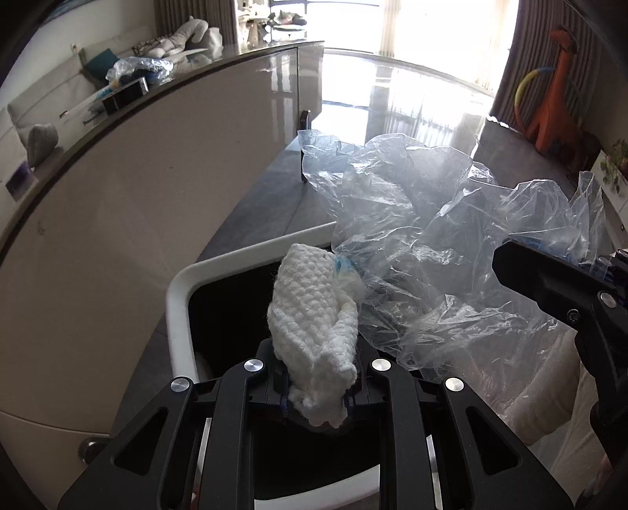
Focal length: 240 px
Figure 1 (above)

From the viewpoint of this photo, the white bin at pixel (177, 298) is 16.0 cm away.
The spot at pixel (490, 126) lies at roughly 128.3 cm from the camera.
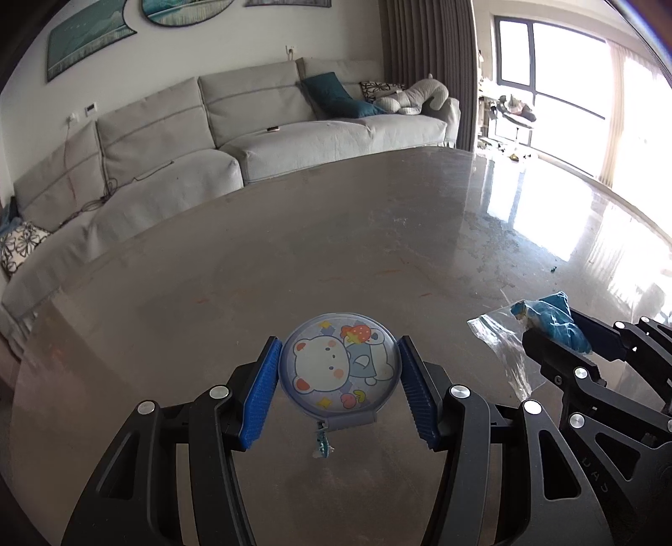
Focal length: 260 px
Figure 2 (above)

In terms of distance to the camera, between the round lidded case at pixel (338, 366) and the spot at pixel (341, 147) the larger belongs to the spot at pixel (341, 147).
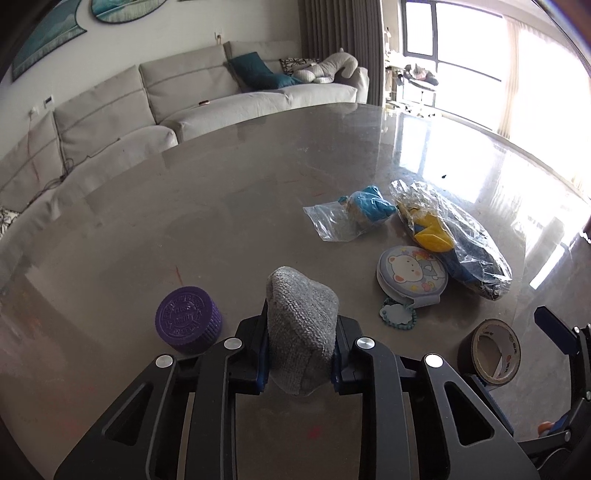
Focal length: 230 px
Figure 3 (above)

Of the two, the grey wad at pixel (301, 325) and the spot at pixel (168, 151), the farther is the spot at pixel (168, 151).
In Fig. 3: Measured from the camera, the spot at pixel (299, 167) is 30.0 cm away.
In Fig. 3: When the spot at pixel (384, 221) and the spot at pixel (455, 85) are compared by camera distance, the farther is the spot at pixel (455, 85).
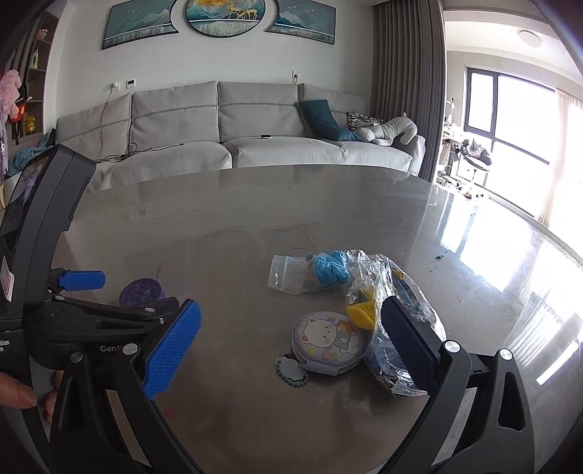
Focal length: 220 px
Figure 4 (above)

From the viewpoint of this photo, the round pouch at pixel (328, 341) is 14.3 cm away.
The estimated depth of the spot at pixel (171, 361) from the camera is 7.0 cm.
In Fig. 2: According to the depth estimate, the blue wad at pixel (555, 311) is 11.4 cm from the camera.
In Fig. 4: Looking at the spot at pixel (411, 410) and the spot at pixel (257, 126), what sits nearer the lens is the spot at pixel (411, 410).
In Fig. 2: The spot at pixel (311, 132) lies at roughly 111.0 cm from the camera.
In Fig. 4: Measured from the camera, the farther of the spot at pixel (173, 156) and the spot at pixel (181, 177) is the spot at pixel (173, 156).
